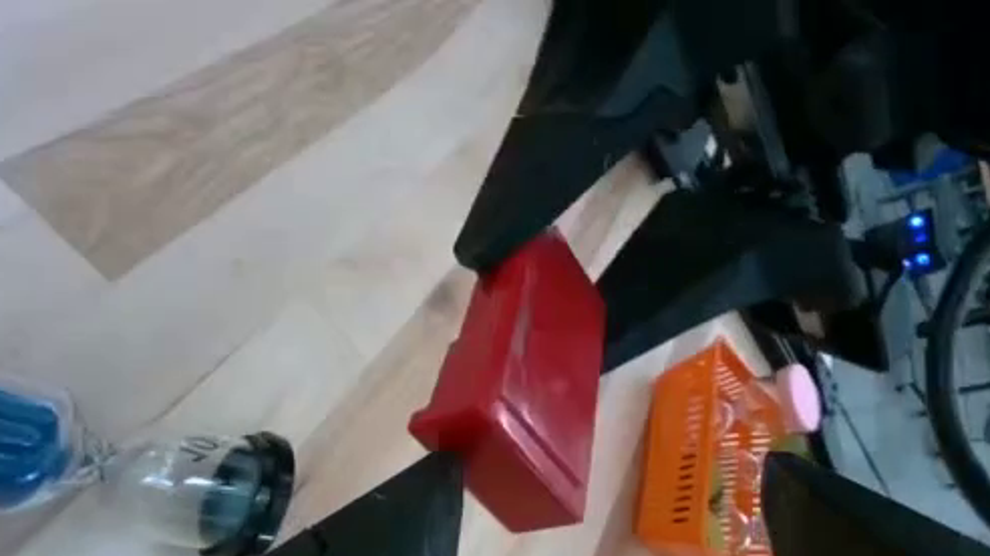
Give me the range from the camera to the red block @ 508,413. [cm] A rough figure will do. Around 11 cm.
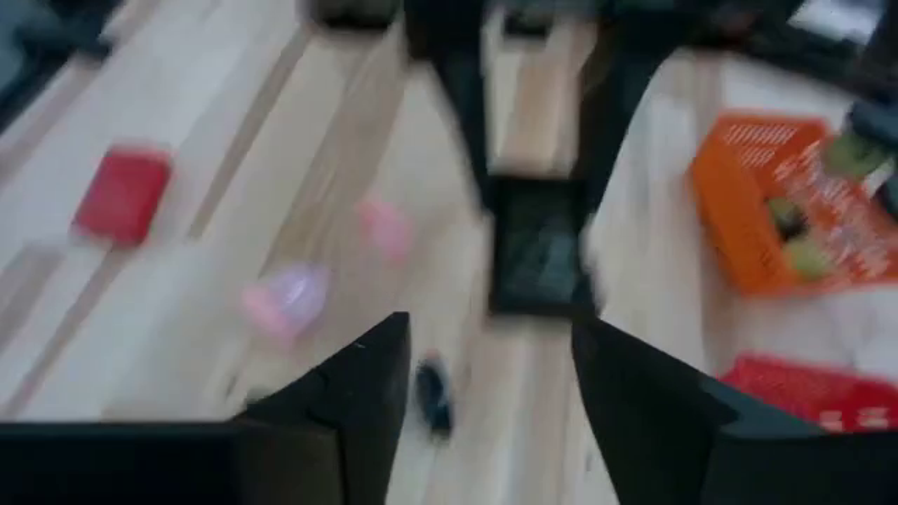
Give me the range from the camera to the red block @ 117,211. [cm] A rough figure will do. Around 27 cm.
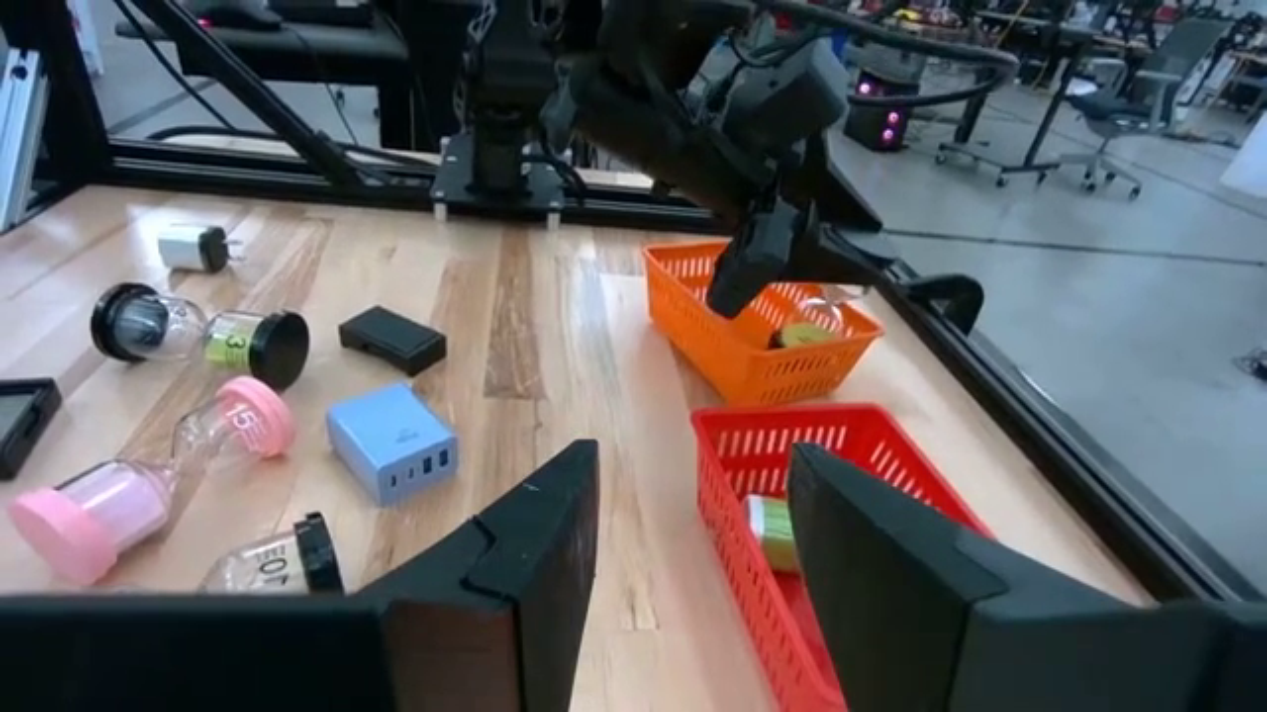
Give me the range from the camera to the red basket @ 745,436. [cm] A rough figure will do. Around 33 cm.
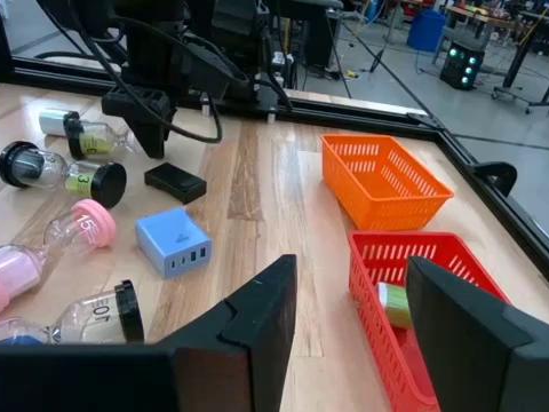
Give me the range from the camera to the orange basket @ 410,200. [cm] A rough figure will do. Around 40 cm.
